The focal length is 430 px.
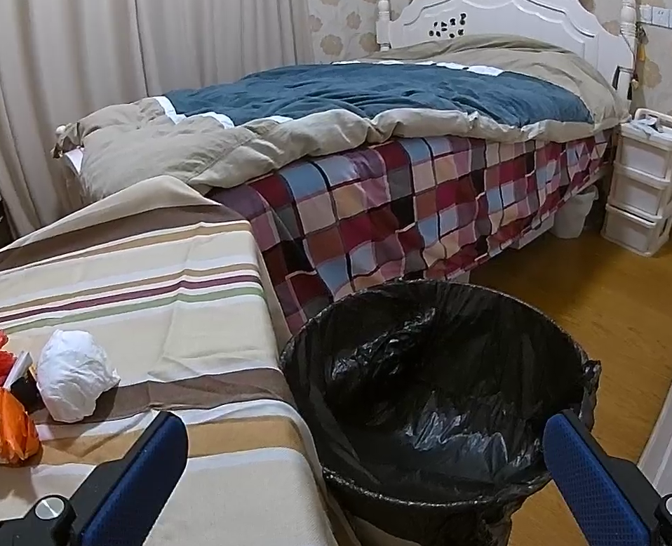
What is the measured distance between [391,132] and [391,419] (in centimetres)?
52.6

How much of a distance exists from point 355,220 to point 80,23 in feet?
6.005

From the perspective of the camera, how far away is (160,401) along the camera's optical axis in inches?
9.64

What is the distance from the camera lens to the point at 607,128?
1369mm

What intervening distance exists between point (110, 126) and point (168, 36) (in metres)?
1.264

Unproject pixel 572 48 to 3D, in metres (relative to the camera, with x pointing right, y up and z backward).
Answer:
(1.087, 1.084, -1.619)

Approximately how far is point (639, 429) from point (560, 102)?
97.6 centimetres

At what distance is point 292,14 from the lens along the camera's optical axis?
7.539ft

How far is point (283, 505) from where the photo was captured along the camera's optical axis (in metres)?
0.184

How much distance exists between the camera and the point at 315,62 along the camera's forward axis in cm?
256.7

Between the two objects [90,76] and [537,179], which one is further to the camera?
[90,76]

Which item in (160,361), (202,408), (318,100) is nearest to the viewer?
(202,408)

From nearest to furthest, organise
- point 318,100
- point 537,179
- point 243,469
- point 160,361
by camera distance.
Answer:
point 243,469 < point 160,361 < point 318,100 < point 537,179

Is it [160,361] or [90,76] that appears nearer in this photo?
[160,361]

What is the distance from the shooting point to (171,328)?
0.307 m

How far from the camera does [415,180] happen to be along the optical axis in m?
0.832

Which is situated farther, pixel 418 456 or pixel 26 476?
pixel 418 456

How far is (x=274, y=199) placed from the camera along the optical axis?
64.6cm

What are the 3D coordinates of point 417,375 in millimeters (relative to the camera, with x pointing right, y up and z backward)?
(89, -111, -458)

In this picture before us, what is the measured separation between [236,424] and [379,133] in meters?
0.640

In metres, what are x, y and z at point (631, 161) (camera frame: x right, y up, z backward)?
(1.177, 0.469, -1.407)

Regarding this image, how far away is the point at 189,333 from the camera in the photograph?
0.302 meters

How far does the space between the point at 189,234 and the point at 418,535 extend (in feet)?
1.211
